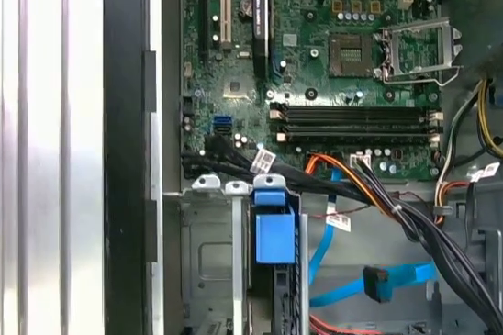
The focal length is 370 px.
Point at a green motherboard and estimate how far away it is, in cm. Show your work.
Location: (296, 94)
Endpoints: (183, 82), (432, 82)
Size in the image = 432 - 183 = 249 px
Real size ≈ 23.7 cm
Depth = focal length × real size / size in the image = 370 × 23.7 / 249 = 35.2 cm
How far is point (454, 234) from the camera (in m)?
0.308
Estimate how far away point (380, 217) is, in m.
0.369
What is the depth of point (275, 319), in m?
0.206
